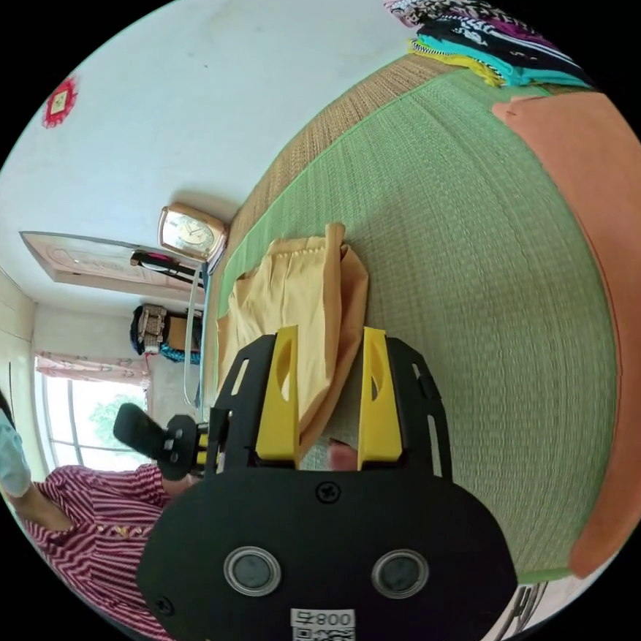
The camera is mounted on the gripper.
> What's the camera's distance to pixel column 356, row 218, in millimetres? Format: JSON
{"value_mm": 327}
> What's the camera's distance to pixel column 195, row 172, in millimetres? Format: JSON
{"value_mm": 707}
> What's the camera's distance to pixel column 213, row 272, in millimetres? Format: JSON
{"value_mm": 1242}
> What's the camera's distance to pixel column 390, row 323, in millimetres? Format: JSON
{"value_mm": 255}
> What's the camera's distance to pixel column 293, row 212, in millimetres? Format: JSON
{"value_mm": 508}
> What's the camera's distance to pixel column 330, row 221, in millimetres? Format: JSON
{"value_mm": 380}
